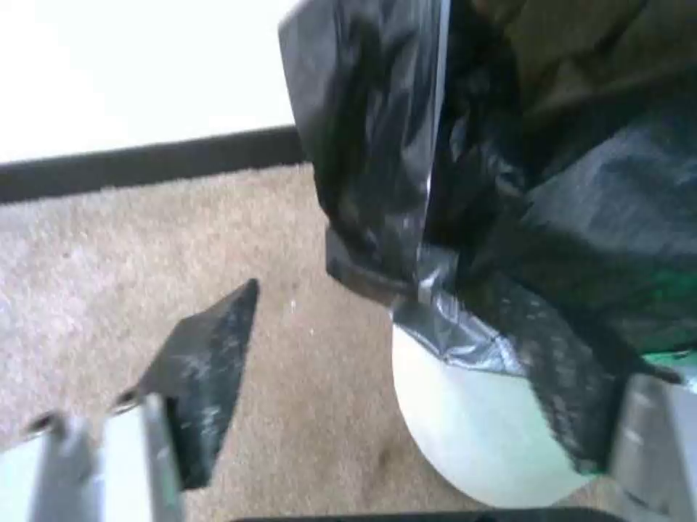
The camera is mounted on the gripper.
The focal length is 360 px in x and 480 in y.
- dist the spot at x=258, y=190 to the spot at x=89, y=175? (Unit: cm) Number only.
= 26.8
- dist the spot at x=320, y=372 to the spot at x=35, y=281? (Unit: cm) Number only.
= 38.7
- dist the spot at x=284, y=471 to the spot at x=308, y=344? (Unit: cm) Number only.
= 10.7
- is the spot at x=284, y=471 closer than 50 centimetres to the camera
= Yes
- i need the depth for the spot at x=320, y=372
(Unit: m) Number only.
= 0.390
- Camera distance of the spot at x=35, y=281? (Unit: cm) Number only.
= 45.0
